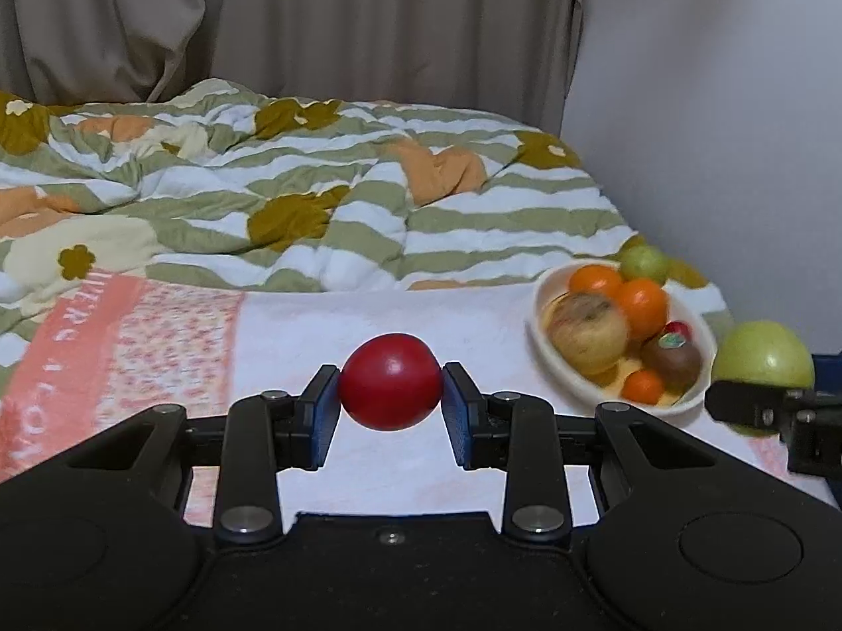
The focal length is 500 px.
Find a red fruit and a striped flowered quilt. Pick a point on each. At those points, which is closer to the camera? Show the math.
Red fruit: at (390, 384), depth ≈ 14.1 cm
Striped flowered quilt: at (225, 183), depth ≈ 91.1 cm
Compare the depths: 14.1 < 91.1
Closer: red fruit
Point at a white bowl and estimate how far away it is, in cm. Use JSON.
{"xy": [552, 282], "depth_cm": 47.4}
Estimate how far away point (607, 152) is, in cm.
127.0
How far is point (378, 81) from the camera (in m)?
1.460
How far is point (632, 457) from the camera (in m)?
0.077
